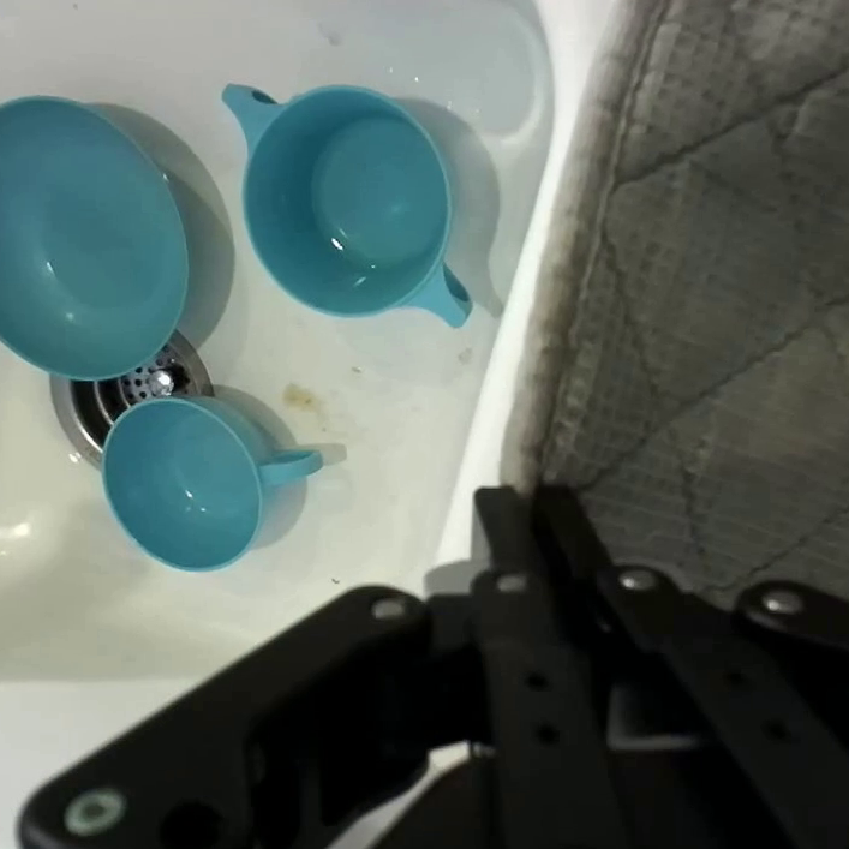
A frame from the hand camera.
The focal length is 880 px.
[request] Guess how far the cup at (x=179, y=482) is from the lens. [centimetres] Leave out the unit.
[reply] 50.7
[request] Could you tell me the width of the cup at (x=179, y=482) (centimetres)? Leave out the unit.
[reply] 9.8
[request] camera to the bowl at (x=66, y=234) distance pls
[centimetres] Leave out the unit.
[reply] 48.0
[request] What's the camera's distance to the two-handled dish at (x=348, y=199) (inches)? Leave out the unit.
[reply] 16.7
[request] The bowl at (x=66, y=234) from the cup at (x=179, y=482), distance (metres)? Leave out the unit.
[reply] 0.149
